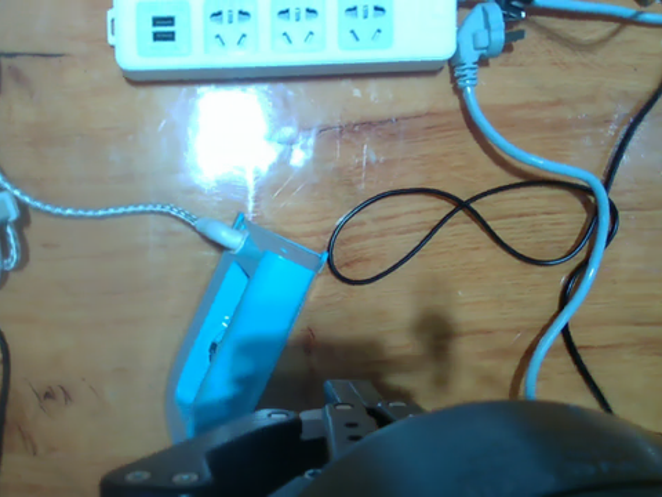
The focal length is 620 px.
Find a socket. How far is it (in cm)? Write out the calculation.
Position in the image: (295, 33)
Edges: (272, 26), (326, 26)
Apparent size = 326 - 272 = 54 px
Actual size: about 3.3 cm
Depth = focal length * actual size / apparent size = 620 * 3.3 / 54 = 37.9 cm
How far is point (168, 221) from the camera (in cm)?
42.6
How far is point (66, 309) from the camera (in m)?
0.430
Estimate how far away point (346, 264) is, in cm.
42.8
